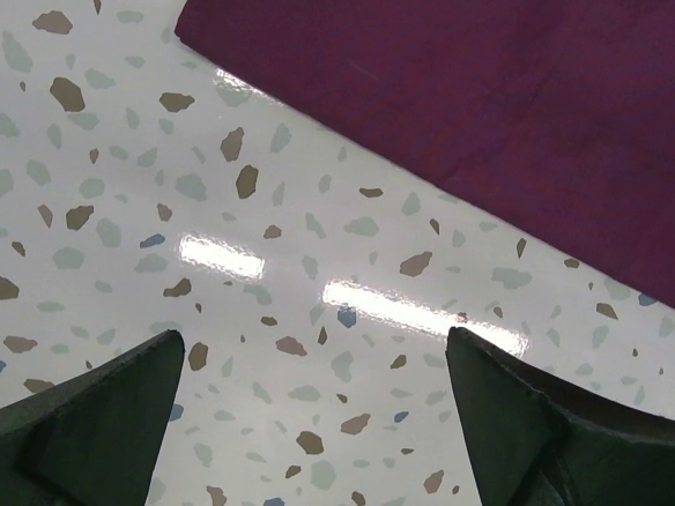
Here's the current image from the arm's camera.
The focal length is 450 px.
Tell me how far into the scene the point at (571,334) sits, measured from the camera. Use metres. 0.296 metres
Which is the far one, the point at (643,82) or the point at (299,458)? the point at (299,458)
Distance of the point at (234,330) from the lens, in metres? 0.291 metres
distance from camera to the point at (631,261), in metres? 0.284 metres
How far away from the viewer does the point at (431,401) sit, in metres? 0.304 metres
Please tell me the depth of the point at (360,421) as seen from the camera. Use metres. 0.307 metres
